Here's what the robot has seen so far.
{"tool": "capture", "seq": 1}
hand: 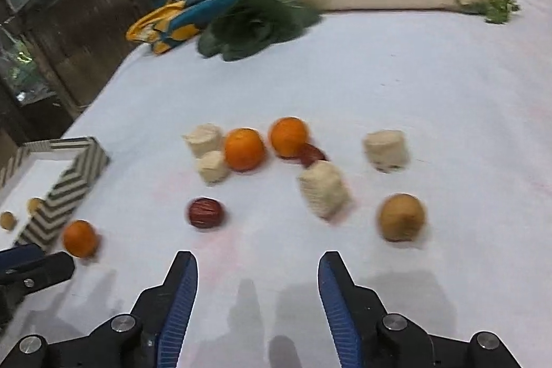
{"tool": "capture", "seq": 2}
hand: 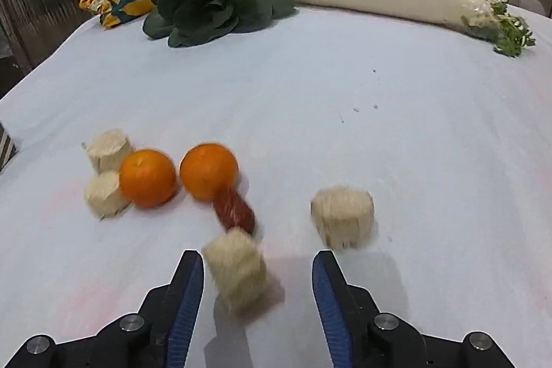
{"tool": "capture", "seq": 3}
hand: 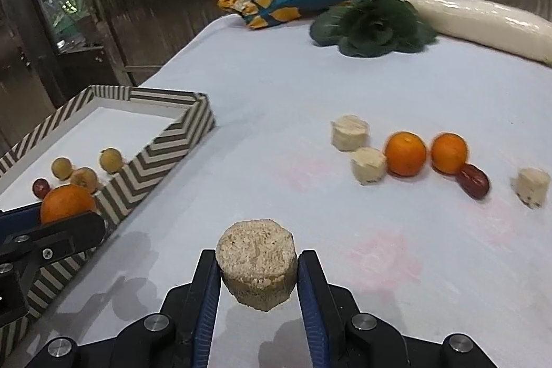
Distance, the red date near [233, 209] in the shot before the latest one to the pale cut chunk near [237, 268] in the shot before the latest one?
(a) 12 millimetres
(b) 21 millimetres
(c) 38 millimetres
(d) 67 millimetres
c
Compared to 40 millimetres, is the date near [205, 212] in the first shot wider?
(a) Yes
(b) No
b
